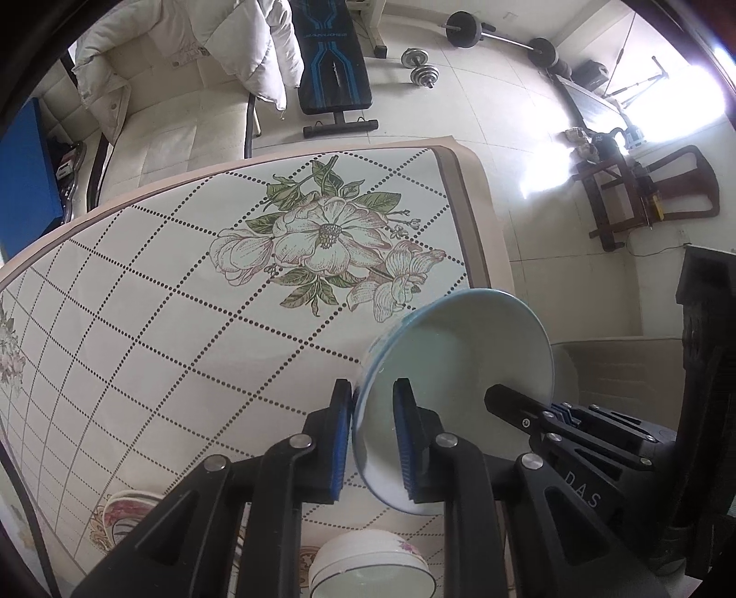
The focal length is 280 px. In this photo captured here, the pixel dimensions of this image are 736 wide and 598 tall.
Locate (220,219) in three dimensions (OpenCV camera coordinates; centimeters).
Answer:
(-12.3, -7.8, 20.2)

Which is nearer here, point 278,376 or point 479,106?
point 278,376

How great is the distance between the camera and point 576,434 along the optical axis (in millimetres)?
82

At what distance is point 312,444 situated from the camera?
0.076 m

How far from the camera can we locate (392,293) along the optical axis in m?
0.230

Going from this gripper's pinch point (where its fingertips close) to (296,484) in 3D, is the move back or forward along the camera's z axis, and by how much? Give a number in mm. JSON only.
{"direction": "back", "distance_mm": 67}

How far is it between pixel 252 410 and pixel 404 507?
0.486 ft

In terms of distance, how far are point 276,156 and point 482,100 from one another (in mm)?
1470

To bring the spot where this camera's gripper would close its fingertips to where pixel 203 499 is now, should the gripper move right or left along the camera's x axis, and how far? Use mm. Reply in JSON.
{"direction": "left", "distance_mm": 40}

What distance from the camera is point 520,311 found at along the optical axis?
13.3cm

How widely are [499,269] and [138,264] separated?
33.7 cm

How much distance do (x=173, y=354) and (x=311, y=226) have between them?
15.9 cm

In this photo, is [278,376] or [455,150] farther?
[455,150]

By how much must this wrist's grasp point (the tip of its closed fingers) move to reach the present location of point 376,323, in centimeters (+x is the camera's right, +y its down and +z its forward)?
(0.6, -2.6, 9.6)

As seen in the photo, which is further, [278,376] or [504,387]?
[278,376]

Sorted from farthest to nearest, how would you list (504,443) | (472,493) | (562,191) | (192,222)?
1. (562,191)
2. (192,222)
3. (504,443)
4. (472,493)

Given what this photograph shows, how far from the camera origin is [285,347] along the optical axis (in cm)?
21.2

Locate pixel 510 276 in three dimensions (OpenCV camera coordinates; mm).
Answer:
(140, -36, 253)

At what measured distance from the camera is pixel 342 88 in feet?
2.722

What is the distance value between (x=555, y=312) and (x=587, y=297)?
30.6cm

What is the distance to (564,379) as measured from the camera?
609 mm

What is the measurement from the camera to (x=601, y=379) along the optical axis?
21.36 inches

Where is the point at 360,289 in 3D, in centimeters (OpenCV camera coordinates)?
(-0.7, -1.9, 22.5)

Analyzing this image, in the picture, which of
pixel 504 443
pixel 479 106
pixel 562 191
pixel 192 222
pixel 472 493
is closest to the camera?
pixel 472 493

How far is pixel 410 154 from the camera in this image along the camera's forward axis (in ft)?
0.770

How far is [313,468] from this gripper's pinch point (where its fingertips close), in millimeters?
63

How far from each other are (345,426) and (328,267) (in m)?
0.151
